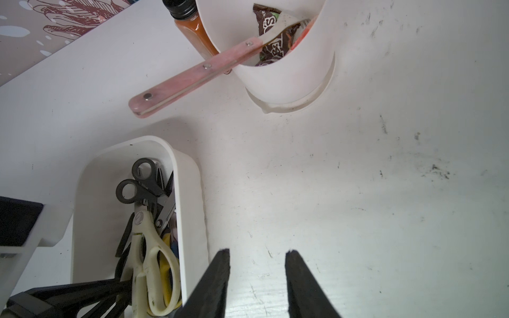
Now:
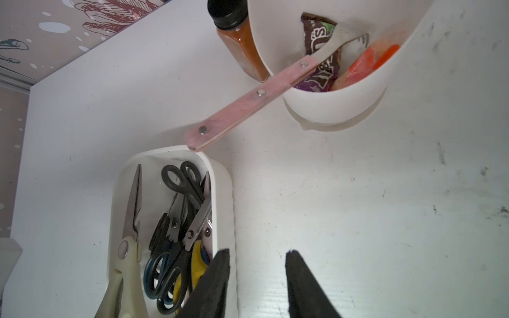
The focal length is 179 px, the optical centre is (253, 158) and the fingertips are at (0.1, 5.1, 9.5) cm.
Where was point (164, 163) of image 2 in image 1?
[128, 160]
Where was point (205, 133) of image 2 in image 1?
[149, 99]
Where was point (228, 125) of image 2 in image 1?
[173, 93]
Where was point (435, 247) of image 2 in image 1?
[384, 207]
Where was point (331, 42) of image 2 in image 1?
[276, 26]
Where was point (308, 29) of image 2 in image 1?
[260, 19]
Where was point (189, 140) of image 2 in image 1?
[134, 105]
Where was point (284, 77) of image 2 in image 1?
[230, 53]
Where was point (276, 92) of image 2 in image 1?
[222, 66]
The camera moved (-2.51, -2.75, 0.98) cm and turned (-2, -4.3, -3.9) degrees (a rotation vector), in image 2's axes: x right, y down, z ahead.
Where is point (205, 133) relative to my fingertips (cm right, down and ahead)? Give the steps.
Same point in image 1: (149, 99)
Lens distortion: small
Corrected for the turn = (149, 99) rotated by (2, 4.3, 3.9) degrees = (169, 88)
Disparity in y = 88 - 133 = -45 px
Pixels from centre = 88 - 158 = -70 px
Depth = (focal length * move down - pixels from centre * move ahead) / disparity = (179 * (-2.75) - (-70) * 0.98) / (-45) = (-492.25 - (-68.6)) / (-45) = -423.65 / (-45) = 9.4 cm
Right of the camera = (x - centre x) * depth / focal length = (205 - 253) * 9.4 / 179 = -2.5 cm
Down from the camera = (y - centre y) * depth / focal length = (133 - 158) * 9.4 / 179 = -1.3 cm
Offset = (right, down, depth) - fingertips = (-2.5, -1.3, 9.4) - (0.1, 5.1, 9.5) = (-2.6, -6.4, -0.1) cm
Would the fingertips close on that exact spot? no
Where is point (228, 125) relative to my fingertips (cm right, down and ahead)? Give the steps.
Same point in image 1: (173, 93)
Lens distortion: small
Corrected for the turn = (173, 93) rotated by (2, 4.3, 3.9) degrees = (192, 83)
Disparity in y = 83 - 125 = -42 px
Pixels from centre = 83 - 158 = -75 px
Depth = (focal length * move down - pixels from centre * move ahead) / disparity = (179 * (-2.75) - (-75) * 0.98) / (-42) = (-492.25 - (-73.5)) / (-42) = -418.75 / (-42) = 10.0 cm
Right of the camera = (x - centre x) * depth / focal length = (228 - 253) * 10.0 / 179 = -1.4 cm
Down from the camera = (y - centre y) * depth / focal length = (125 - 158) * 10.0 / 179 = -1.8 cm
Offset = (right, down, depth) - fingertips = (-1.4, -1.8, 10.0) - (0.1, 5.1, 9.5) = (-1.5, -6.9, 0.5) cm
Would the fingertips close on that exact spot? no
